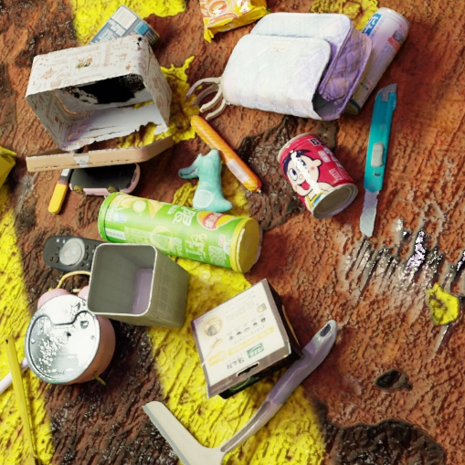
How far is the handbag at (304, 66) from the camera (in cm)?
107.6
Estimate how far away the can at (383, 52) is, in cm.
108.3
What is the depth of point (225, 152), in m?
1.13
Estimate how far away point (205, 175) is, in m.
1.12
